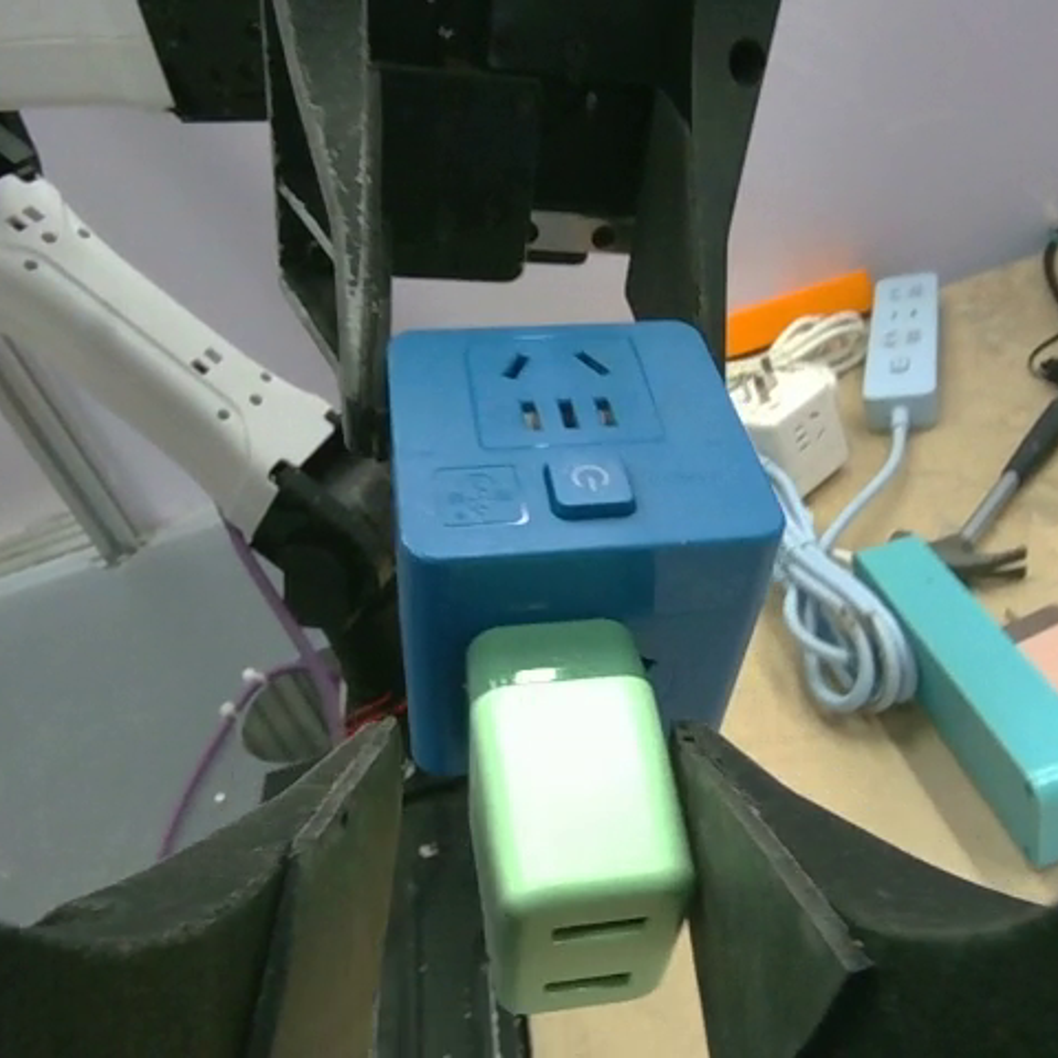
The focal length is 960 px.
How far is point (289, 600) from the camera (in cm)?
48.4
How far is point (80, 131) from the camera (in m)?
0.65
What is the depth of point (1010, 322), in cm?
66.6
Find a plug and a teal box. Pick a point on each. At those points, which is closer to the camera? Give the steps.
Plug: at (576, 838), depth ≈ 11.5 cm
Teal box: at (986, 695), depth ≈ 36.7 cm
Comparison: 11.5 < 36.7
Answer: plug
